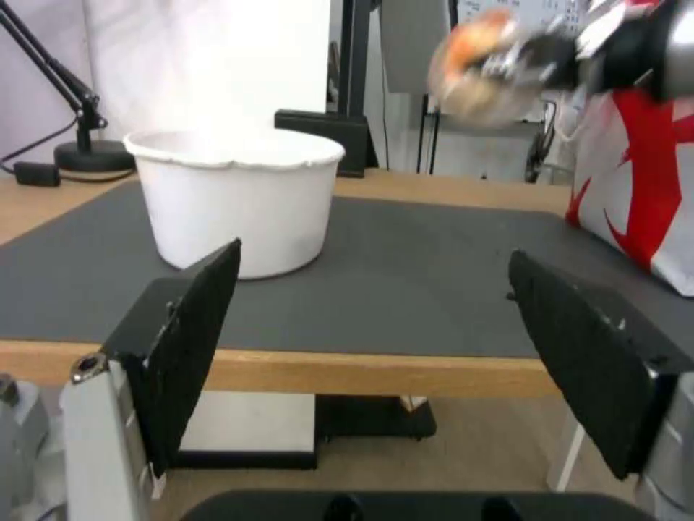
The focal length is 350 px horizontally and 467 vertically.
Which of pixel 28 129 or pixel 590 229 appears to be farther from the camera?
pixel 28 129

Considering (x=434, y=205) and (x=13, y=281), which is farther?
(x=434, y=205)

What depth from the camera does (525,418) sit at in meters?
1.428

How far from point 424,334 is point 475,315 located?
0.063 metres

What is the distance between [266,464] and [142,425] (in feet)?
3.947

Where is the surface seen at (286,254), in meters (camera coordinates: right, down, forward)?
(-0.060, -0.004, 0.347)

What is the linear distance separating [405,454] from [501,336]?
1062 millimetres

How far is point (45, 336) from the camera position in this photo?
25.4 cm

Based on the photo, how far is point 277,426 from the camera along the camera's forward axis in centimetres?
114.1

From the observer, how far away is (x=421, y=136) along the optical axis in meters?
2.918

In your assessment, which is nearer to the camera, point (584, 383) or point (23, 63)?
point (584, 383)

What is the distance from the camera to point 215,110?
0.837 meters

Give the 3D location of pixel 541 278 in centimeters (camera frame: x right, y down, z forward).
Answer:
(5.8, 0.4, 10.4)

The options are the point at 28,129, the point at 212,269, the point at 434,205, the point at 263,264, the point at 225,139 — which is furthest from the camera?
the point at 28,129

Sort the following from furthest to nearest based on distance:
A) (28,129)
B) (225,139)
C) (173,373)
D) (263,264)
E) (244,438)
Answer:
1. (244,438)
2. (28,129)
3. (225,139)
4. (263,264)
5. (173,373)

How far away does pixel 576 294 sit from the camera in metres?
0.090

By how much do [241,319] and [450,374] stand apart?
0.172 meters

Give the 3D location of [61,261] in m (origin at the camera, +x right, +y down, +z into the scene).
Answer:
(-0.284, 0.002, 0.342)

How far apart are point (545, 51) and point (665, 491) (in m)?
0.299

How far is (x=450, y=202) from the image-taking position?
25.71 inches

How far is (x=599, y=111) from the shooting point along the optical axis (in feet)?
1.580

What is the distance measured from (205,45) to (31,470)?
87.4cm

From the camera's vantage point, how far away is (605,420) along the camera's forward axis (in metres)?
0.082
